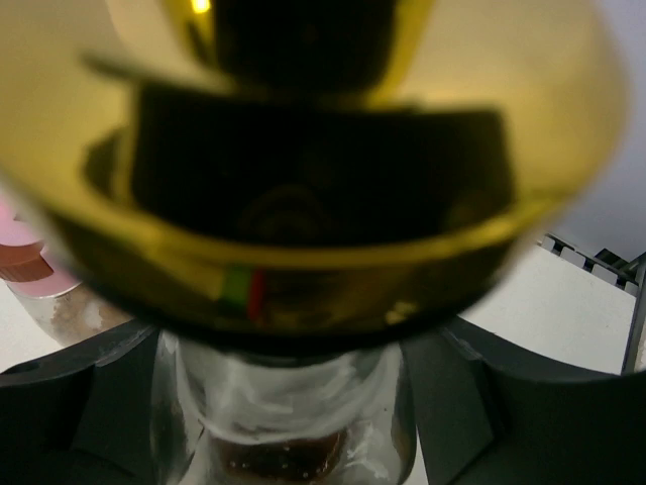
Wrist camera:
Q: Who is nearer to the camera, the point at 47,257 or the point at 614,369?
A: The nearer one is the point at 47,257.
Q: The point at 614,369 is how far from the point at 497,404? (Unit: centimetres)
A: I'd say 29.4 cm.
Q: How much further from the camera does the point at 159,470 appear to be than the point at 497,404? (Unit: centimetres)
A: About 3.6 cm further away.
Q: camera to the point at 83,297 distance pls
(Unit: centimetres)
A: Somewhere near 21.5 cm.
Q: distance camera the point at 145,468
(Unit: centimetres)
A: Close to 9.5 cm.
Q: How far does the point at 542,330 lie from the point of view of this shot? (Unit: centimetres)
A: Looks like 29.7 cm.
